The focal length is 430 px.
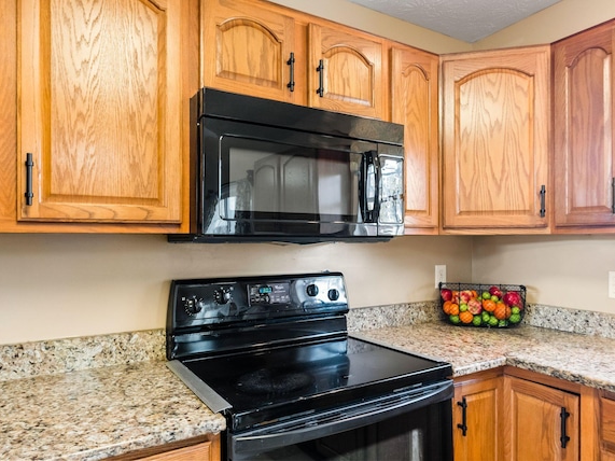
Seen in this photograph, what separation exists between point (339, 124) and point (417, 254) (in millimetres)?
967

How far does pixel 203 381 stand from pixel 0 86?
3.10 feet

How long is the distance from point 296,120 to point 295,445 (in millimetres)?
960

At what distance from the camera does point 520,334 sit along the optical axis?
189 cm

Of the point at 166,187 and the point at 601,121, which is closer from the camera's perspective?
the point at 166,187

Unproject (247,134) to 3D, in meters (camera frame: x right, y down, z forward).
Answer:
(-0.18, -0.29, 1.32)

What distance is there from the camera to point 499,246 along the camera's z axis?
226 cm

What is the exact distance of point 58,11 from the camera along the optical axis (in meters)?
1.14

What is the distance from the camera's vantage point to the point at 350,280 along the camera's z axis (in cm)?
198

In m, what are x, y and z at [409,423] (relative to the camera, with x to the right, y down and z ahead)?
(0.32, 0.60, 1.35)

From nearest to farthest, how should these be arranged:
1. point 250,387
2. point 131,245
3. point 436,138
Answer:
point 250,387, point 131,245, point 436,138

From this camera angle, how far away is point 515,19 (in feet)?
6.85

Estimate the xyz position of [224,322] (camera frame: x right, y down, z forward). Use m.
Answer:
(-0.30, 0.34, 1.57)

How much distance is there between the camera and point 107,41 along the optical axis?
3.97ft

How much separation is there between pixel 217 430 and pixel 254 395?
0.54 feet

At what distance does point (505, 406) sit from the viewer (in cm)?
158

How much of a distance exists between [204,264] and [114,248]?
1.06ft

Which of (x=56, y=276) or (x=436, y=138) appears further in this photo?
(x=436, y=138)

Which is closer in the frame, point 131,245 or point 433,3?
point 131,245

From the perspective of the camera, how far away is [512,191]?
1780 millimetres

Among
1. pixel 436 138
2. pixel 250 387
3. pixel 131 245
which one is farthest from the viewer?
pixel 436 138

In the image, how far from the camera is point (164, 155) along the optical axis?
1.29 meters

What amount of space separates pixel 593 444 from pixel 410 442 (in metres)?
0.56
